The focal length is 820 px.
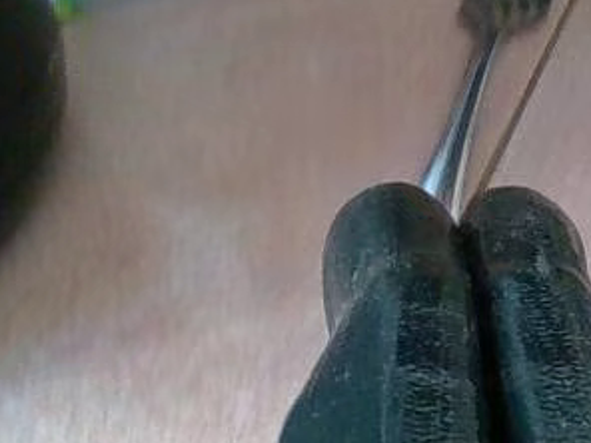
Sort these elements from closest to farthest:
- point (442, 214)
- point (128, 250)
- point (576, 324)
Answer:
point (576, 324)
point (442, 214)
point (128, 250)

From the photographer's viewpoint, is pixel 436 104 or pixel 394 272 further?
pixel 436 104

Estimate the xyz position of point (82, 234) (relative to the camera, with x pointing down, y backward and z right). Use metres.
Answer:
(0.002, -0.168, -0.042)

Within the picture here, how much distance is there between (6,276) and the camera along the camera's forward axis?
0.162 meters

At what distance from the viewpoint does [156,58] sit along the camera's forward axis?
0.218m

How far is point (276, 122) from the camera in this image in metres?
0.187

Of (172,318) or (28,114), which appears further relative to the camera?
(28,114)

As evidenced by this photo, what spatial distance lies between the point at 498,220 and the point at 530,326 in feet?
0.082

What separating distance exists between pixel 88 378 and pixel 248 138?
6.7 cm

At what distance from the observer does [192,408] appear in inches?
5.12

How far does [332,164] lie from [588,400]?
0.115 m

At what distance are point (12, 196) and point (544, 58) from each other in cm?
12.5

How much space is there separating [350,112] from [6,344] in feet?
0.282

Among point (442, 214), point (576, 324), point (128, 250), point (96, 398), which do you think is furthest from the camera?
point (128, 250)

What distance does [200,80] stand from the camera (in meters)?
0.206

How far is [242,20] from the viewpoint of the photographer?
22.8 cm

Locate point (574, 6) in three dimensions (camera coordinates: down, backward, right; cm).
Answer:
(-5.8, -20.7, 7.5)

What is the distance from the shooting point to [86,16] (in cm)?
24.3

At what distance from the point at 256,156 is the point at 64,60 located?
0.077 meters

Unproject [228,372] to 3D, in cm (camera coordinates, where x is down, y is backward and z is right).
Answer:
(2.4, -13.4, -1.1)

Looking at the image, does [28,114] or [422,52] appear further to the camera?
[422,52]

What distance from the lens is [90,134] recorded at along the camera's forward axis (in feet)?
0.641

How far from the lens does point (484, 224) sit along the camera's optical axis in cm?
9.2
